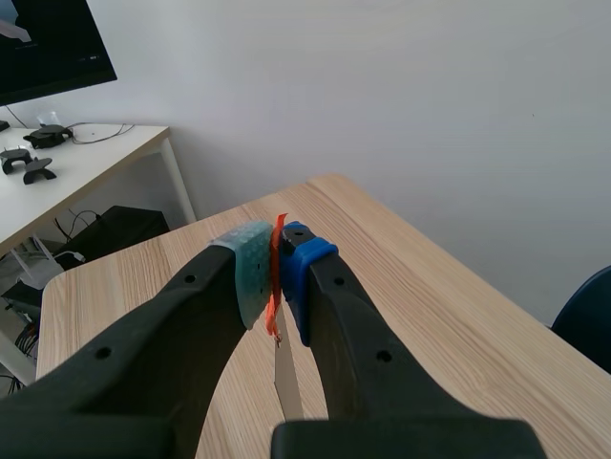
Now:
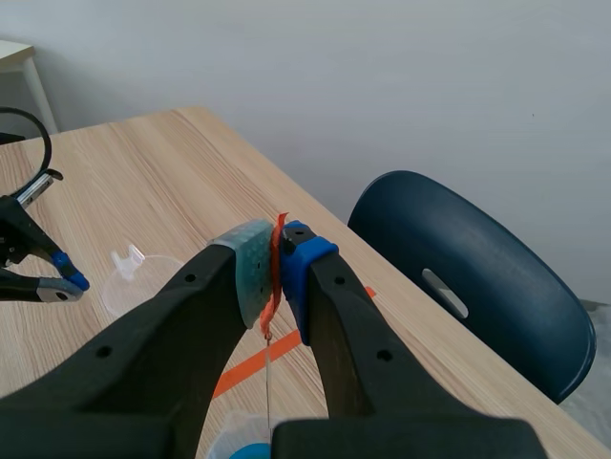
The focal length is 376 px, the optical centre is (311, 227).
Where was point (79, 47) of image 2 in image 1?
[208, 122]
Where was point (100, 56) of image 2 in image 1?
[227, 129]
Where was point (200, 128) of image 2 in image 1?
[338, 202]
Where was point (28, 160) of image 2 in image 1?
[166, 258]
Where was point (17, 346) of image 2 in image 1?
out of view
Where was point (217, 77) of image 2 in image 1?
[345, 136]
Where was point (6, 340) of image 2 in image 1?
out of view
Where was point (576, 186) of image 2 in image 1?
out of view
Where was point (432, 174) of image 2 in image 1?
out of view
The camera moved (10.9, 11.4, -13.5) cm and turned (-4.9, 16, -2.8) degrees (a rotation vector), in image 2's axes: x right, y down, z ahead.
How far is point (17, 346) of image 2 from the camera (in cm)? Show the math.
In image 1: out of view, so can't triangulate
Depth ≈ 44.8 cm
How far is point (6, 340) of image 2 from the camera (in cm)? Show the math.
In image 1: out of view, so can't triangulate
Depth ≈ 45.3 cm
